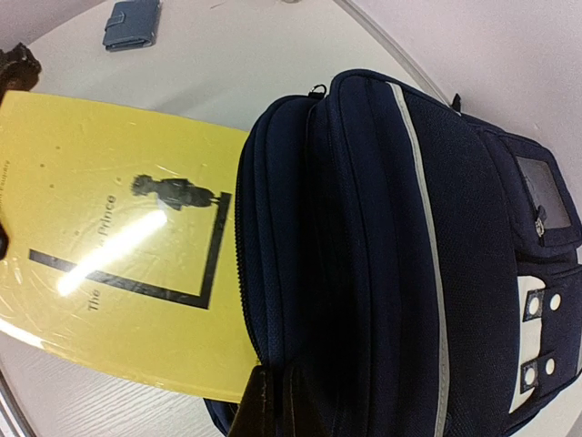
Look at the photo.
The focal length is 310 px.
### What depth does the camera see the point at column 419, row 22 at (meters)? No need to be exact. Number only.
0.40

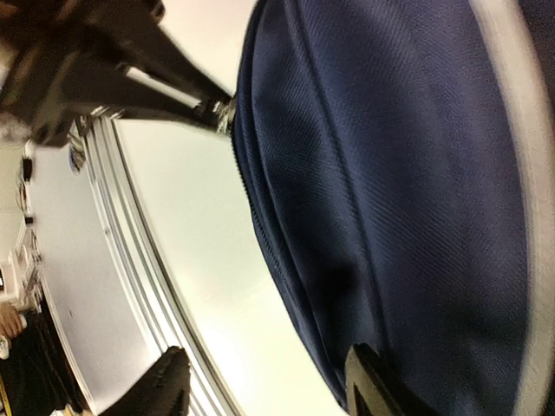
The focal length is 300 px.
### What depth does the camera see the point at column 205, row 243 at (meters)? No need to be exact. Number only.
0.31

